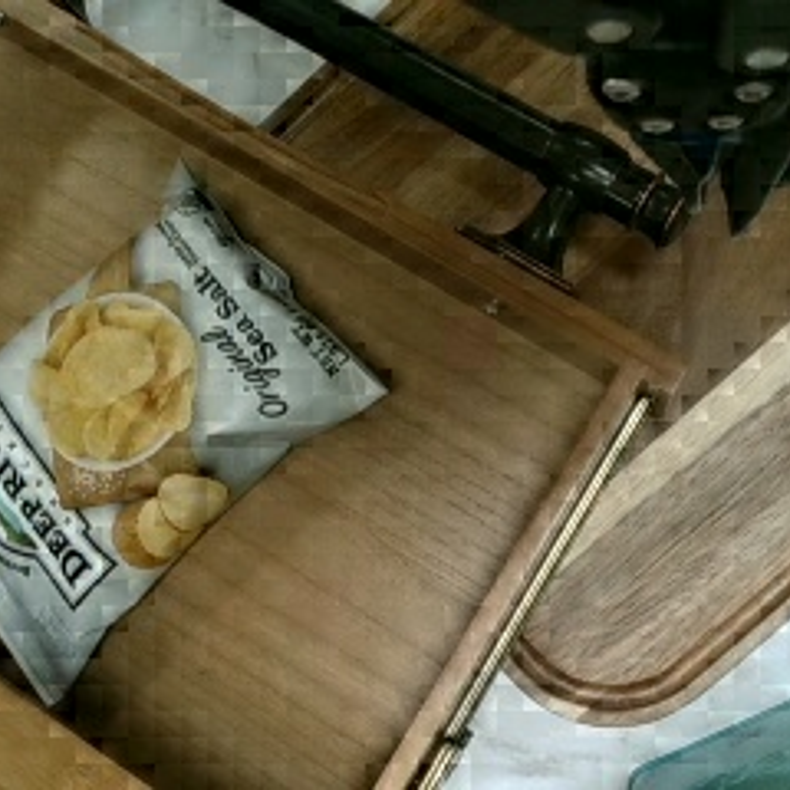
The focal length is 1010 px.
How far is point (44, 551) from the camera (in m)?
0.408
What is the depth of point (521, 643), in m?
0.435
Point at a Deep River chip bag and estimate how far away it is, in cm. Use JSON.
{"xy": [87, 452], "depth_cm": 40.0}
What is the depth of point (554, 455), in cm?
42.0
